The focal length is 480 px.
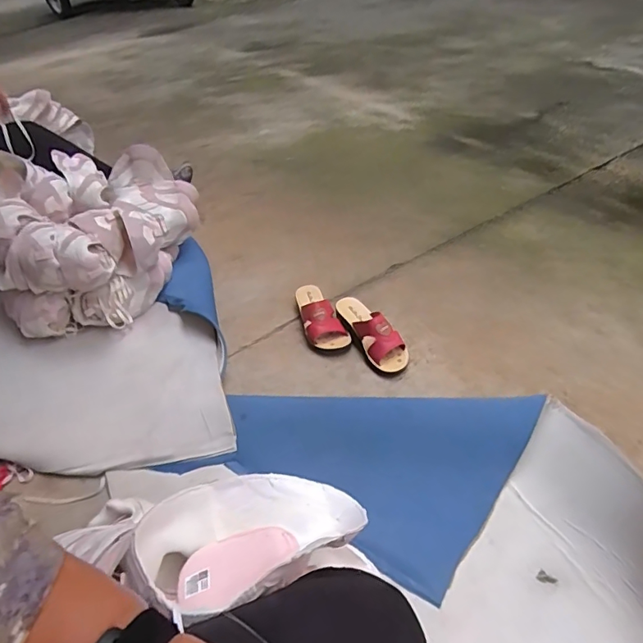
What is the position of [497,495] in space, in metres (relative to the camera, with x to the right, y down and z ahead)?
(0.284, 0.281, 0.782)

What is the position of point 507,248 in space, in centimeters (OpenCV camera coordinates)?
(49.1, -19.2, 128.0)

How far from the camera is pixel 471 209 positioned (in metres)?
1.416

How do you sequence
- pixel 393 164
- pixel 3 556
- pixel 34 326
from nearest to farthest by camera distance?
1. pixel 3 556
2. pixel 34 326
3. pixel 393 164

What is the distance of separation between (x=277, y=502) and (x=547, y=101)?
207.1 centimetres

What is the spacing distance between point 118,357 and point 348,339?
0.536 metres

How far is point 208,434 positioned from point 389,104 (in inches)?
68.78

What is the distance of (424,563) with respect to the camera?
73.0 centimetres

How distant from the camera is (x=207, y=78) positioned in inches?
99.26

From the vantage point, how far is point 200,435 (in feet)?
3.010

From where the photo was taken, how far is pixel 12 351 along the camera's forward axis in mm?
1178

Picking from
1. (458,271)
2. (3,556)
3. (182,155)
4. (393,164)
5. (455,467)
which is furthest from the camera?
(182,155)

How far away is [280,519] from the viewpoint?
512 mm

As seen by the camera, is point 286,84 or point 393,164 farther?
point 286,84

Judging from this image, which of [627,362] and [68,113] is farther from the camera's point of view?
[68,113]

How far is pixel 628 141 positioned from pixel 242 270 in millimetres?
1394

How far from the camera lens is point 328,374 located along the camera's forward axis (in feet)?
3.331

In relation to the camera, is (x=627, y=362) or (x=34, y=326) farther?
(x=34, y=326)

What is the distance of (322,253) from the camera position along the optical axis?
52.92 inches

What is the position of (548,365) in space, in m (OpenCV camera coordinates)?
(0.455, 0.088, 0.971)

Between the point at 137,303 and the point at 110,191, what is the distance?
0.954 feet

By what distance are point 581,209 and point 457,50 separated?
141.9 centimetres

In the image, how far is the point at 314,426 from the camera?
35.78 inches
